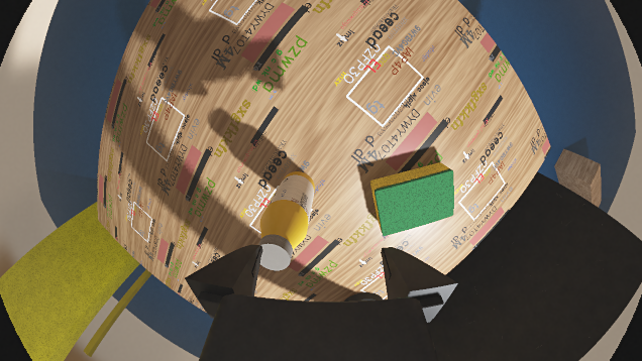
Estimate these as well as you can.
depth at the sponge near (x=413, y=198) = 259 mm.
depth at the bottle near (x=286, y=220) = 186 mm.
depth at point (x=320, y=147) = 280 mm.
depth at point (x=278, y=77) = 249 mm.
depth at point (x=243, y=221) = 329 mm.
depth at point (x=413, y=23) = 210 mm.
